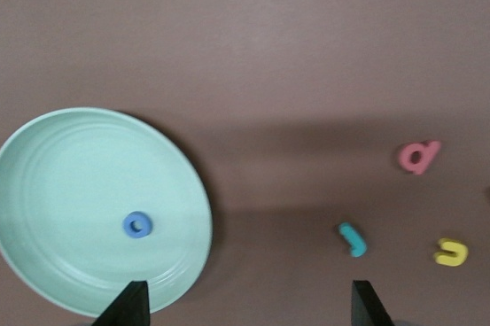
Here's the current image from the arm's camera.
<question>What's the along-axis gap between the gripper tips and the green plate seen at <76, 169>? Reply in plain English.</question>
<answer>The fingertips would draw level with the green plate seen at <76, 169> after a forward move of 14.9 cm.</answer>
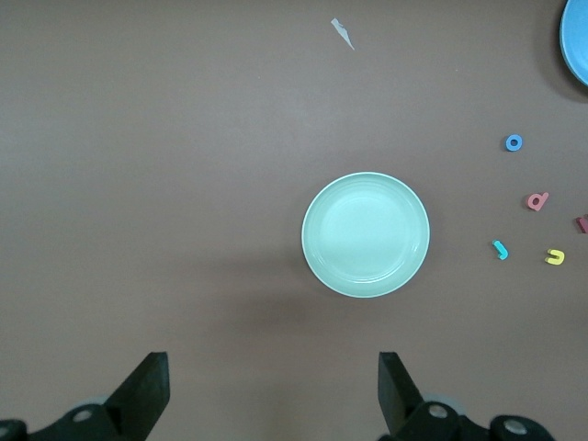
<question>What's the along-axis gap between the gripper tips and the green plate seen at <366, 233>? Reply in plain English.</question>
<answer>The fingertips would draw level with the green plate seen at <366, 233> after a forward move of 40.9 cm.</answer>
